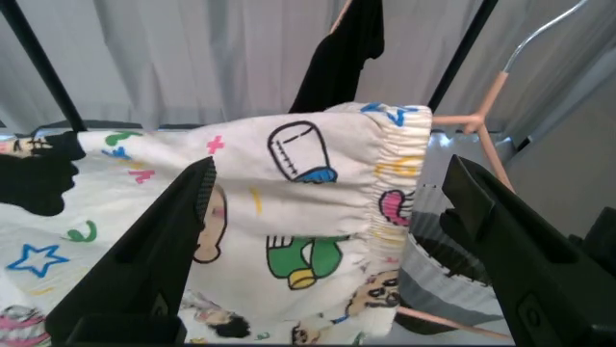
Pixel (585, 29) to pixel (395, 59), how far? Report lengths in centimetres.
The distance is about 87 centimetres.
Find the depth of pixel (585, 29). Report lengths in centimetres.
I'd say 142 centimetres.
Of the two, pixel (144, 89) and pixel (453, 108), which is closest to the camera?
Pixel (144, 89), by the look of it.
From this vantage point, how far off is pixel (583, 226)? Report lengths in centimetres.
About 128 centimetres from the camera.
